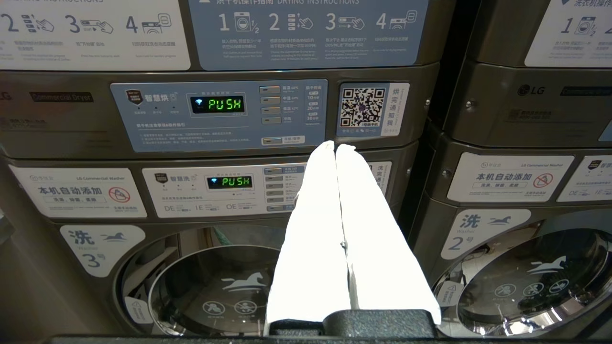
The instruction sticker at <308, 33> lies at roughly 382 mm from the camera.
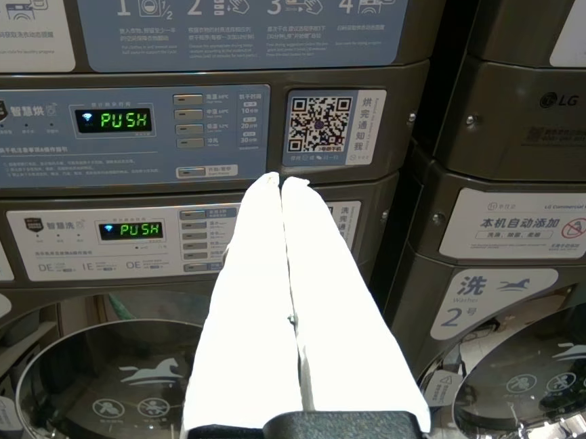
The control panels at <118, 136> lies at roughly 416 mm from the camera.
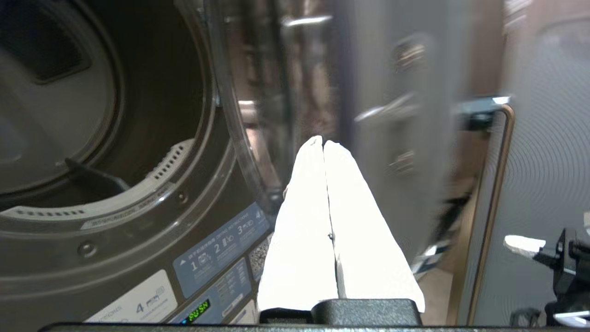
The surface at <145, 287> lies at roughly 504 mm from the camera.
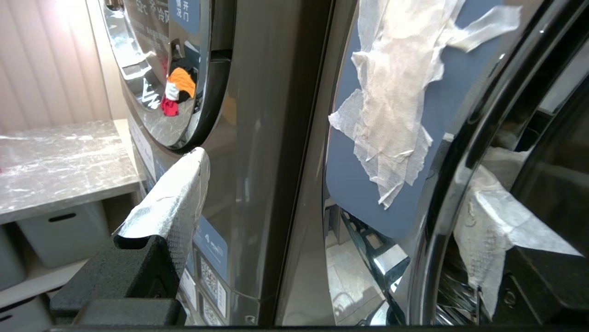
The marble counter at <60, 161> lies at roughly 1176 mm from the camera.
